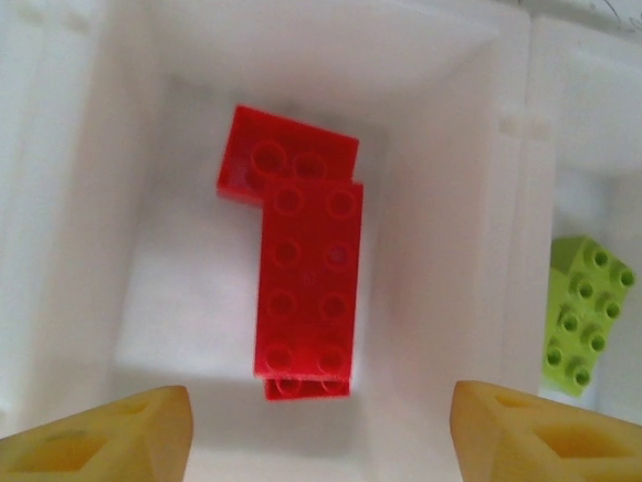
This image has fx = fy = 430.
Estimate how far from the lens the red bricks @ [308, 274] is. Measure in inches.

5.4 in

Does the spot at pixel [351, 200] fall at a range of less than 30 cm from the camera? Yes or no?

yes

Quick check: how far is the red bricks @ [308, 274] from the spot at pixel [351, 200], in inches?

1.1 in

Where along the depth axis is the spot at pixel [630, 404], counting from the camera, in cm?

19.2 cm

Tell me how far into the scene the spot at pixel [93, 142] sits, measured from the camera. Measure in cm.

10.3 cm

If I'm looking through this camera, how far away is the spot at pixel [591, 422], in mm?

71 mm

